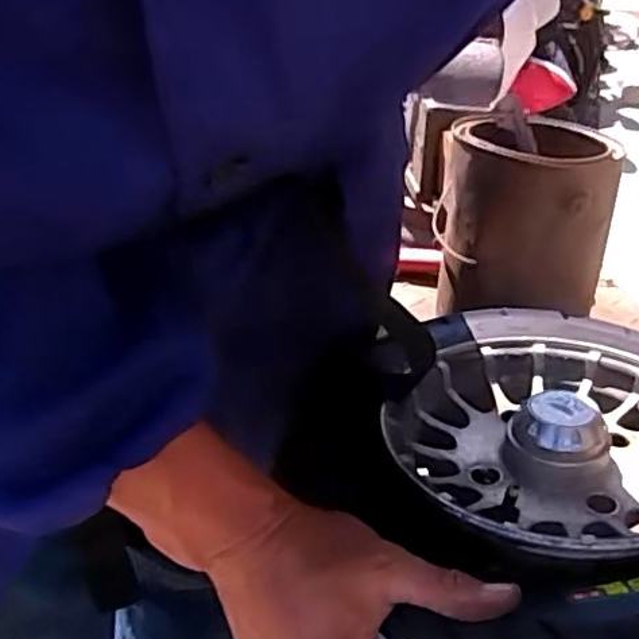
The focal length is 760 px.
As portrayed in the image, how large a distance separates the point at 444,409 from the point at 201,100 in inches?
11.69

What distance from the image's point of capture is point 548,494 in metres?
0.409

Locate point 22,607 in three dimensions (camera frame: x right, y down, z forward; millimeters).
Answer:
(-201, 200, 530)

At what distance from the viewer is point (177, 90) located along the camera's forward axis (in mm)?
244

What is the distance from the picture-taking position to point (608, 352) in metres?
0.514

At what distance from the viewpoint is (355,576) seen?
0.338 m

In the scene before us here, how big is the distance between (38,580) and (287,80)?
399mm

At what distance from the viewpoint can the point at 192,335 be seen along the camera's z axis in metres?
0.337

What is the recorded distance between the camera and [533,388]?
1.716 feet

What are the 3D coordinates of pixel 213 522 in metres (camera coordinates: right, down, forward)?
(-0.046, 0.092, 0.338)

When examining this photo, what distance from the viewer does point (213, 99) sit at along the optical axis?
256 millimetres

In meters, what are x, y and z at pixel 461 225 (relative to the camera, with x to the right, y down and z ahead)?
(0.117, -0.071, 0.621)

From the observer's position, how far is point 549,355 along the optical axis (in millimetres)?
526

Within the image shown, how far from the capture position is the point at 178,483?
1.092ft
